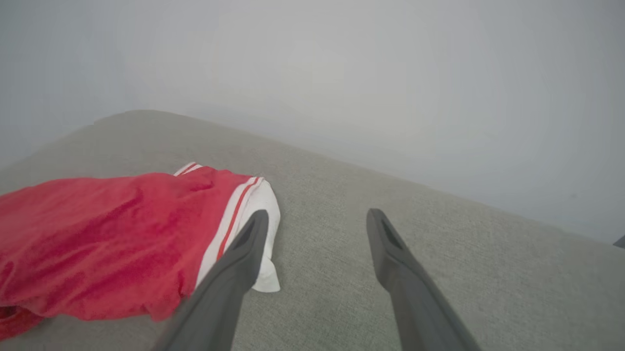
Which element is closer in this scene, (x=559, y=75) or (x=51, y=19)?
(x=559, y=75)

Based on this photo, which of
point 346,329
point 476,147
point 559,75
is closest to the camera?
point 346,329

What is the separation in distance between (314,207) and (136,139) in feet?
1.099

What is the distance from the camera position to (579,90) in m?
0.285

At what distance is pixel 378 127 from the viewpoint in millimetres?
426

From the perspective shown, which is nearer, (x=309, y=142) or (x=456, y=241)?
(x=456, y=241)

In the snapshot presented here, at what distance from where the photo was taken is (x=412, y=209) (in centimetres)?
27.2

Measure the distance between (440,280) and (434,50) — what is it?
29.5 centimetres

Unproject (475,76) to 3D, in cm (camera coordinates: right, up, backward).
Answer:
(22.5, 13.7, -32.5)

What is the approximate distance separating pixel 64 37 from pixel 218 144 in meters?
0.764

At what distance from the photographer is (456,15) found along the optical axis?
294 millimetres

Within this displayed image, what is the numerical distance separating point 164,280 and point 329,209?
0.538 ft

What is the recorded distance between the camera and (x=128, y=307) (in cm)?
17.9

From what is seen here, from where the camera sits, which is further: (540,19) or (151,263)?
(540,19)

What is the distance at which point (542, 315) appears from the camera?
0.608 ft

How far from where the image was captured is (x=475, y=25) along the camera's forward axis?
292 millimetres

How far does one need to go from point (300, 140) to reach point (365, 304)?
375mm

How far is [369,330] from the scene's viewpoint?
17.6 cm

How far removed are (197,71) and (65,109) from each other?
1.862 ft

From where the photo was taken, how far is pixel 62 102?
723 mm

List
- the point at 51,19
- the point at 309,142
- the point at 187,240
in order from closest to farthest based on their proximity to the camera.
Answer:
the point at 187,240 → the point at 309,142 → the point at 51,19

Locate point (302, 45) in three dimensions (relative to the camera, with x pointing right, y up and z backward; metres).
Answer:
(-0.016, 0.218, -0.401)

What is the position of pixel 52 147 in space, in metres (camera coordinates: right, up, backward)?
(-0.436, 0.048, -0.387)
